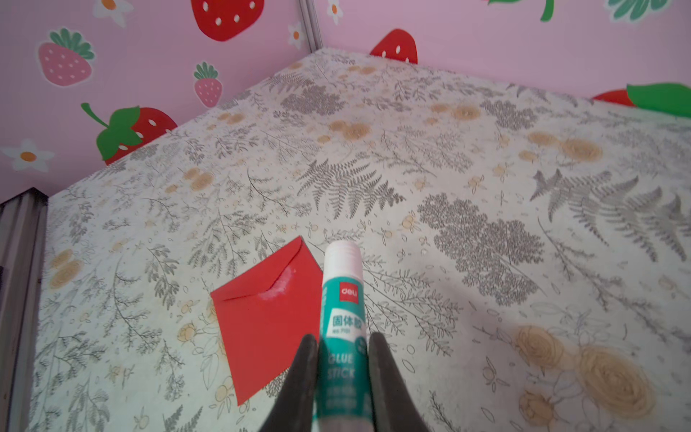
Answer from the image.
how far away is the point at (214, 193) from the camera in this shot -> 37.8 cm
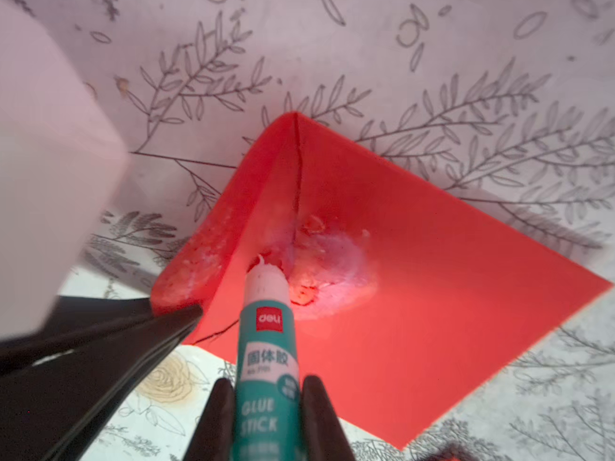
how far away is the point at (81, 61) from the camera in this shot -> 8.5 cm
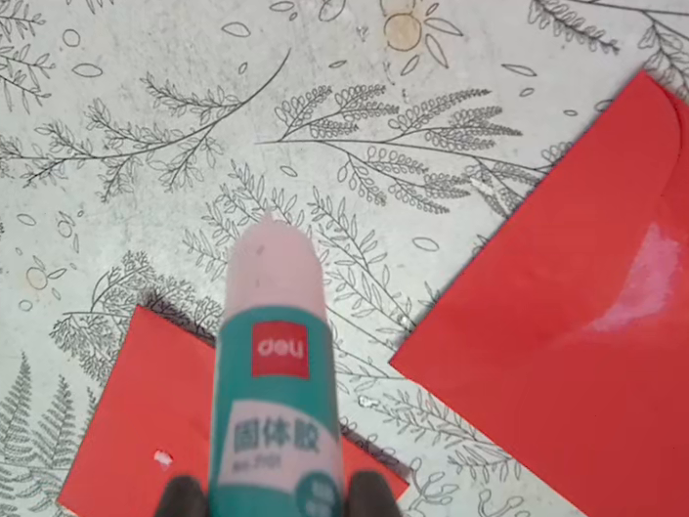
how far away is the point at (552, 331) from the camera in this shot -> 21.4 cm
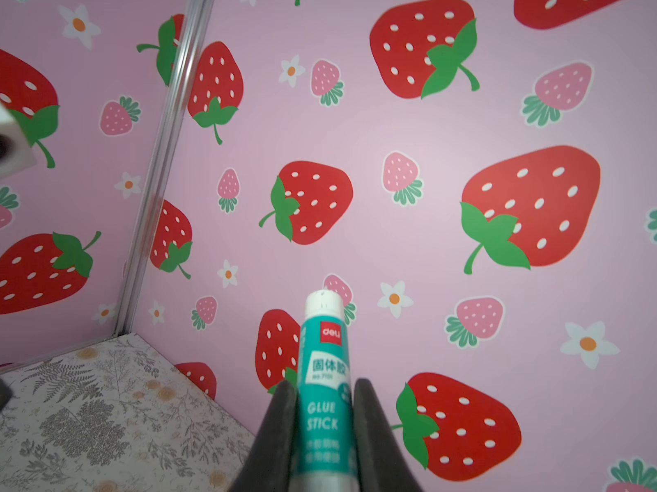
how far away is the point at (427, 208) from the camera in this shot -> 49.6 cm
